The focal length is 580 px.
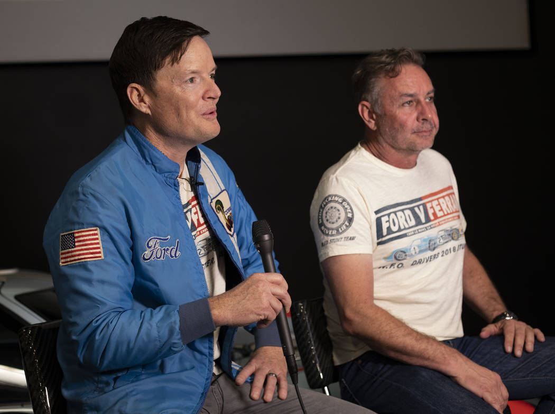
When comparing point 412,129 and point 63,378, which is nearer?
point 63,378

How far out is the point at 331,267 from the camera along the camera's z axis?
67.9 inches

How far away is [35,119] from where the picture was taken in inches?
145

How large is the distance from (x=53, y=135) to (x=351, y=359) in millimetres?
2728

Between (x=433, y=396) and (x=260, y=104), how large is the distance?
2707 mm

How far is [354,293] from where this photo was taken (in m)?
1.67

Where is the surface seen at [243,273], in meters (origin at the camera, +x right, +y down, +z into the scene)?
(-0.09, 0.17, 1.51)

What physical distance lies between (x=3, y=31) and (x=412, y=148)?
2692 millimetres

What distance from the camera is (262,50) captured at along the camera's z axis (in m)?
3.77

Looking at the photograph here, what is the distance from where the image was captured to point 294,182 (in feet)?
13.1

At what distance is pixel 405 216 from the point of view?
1847 mm

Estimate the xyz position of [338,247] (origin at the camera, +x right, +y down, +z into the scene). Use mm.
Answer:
(178, 118, 1711)

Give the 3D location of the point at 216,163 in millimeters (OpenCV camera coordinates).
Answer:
(-176, -125, 1679)

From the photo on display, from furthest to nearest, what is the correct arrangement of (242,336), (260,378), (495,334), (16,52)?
1. (16,52)
2. (242,336)
3. (495,334)
4. (260,378)

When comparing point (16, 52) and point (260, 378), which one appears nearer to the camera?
point (260, 378)

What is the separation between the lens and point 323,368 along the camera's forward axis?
175 cm

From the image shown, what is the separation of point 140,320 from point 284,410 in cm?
46

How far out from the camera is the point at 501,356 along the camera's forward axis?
1806 millimetres

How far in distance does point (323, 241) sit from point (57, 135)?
2572mm

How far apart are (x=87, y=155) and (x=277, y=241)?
137 cm

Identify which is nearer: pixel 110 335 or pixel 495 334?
pixel 110 335

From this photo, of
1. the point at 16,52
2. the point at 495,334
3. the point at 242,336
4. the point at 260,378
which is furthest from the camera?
the point at 16,52

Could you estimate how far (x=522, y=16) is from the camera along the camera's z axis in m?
3.93
